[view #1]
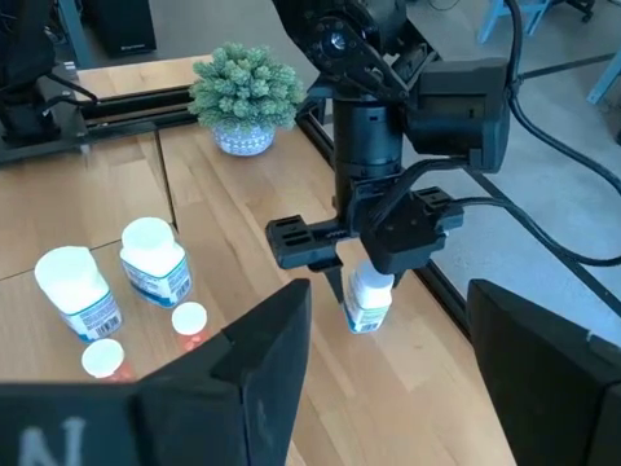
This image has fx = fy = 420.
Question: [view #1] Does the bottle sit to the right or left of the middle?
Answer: left

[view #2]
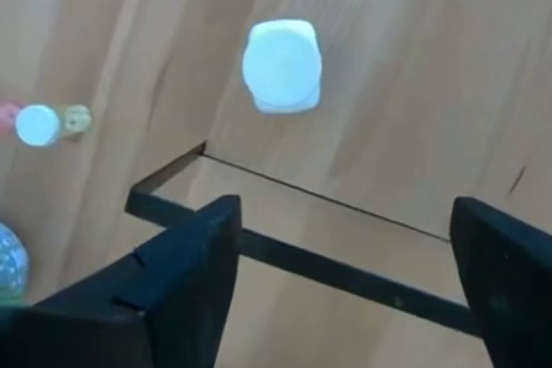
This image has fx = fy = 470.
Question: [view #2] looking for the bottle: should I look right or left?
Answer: left

